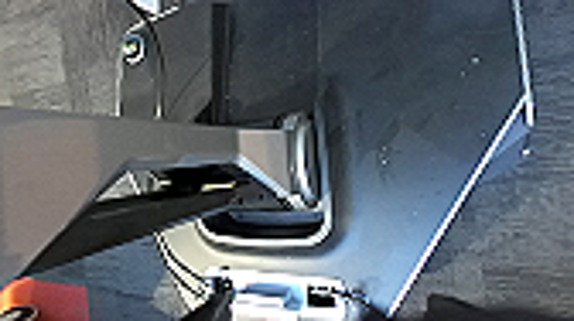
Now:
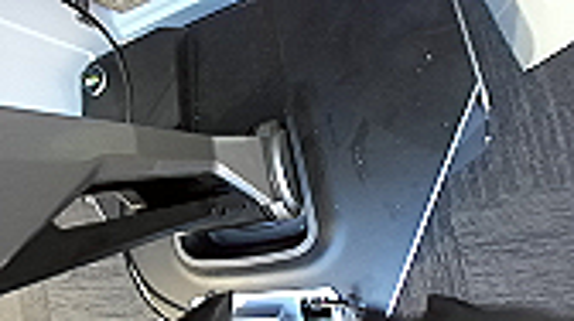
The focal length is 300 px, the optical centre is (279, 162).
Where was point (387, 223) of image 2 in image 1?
[403, 227]
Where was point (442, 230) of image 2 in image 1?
[461, 238]
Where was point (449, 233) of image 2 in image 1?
[468, 243]
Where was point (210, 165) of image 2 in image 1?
[233, 158]
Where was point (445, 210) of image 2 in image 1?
[469, 219]
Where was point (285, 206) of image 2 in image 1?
[302, 199]
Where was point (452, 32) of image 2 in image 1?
[505, 35]
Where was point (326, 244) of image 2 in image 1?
[339, 238]
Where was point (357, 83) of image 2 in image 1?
[393, 80]
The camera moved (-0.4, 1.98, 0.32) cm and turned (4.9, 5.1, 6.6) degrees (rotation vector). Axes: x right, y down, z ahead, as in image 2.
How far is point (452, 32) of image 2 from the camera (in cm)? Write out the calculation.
Match in image 1: (505, 35)
Lens distortion: small
Without the rotation = (505, 35) rotated by (-4.9, -5.1, -6.6) degrees = (446, 49)
Disparity in y = 49 - 32 = 17 px
Pixels from centre = 49 - 162 = -113 px
Depth = (focal length * move down - pixels from centre * move ahead) / disparity = (300 * 1.98 - (-113) * 0.32) / 17 = (594 - (-36.16)) / 17 = 630.16 / 17 = 37.1 cm
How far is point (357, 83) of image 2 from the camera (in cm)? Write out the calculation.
Match in image 1: (393, 80)
Lens distortion: small
Without the rotation = (393, 80) rotated by (-4.9, -5.1, -6.6) degrees = (353, 98)
Disparity in y = 98 - 83 = 15 px
Pixels from centre = 98 - 162 = -64 px
Depth = (focal length * move down - pixels from centre * move ahead) / disparity = (300 * 1.98 - (-64) * 0.32) / 15 = (594 - (-20.48)) / 15 = 614.48 / 15 = 41.0 cm
